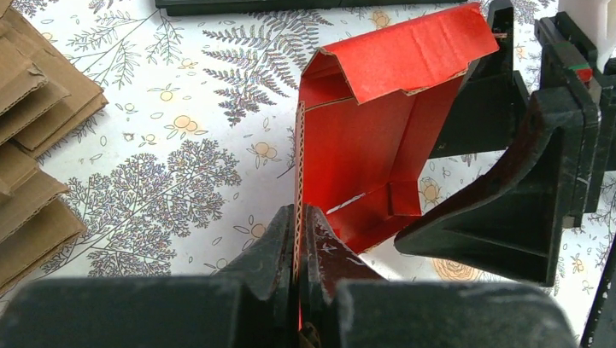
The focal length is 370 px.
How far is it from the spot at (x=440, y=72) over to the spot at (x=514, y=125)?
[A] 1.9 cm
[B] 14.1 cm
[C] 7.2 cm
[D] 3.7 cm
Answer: [B]
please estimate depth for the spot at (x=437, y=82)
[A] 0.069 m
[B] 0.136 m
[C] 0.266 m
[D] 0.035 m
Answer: [B]
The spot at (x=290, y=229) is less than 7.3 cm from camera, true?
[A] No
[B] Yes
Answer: [A]
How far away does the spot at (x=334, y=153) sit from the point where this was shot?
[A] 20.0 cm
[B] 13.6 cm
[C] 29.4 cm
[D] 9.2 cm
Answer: [A]
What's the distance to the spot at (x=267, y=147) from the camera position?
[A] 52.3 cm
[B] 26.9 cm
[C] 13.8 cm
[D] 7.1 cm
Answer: [B]
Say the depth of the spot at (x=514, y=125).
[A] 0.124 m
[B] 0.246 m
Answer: [B]
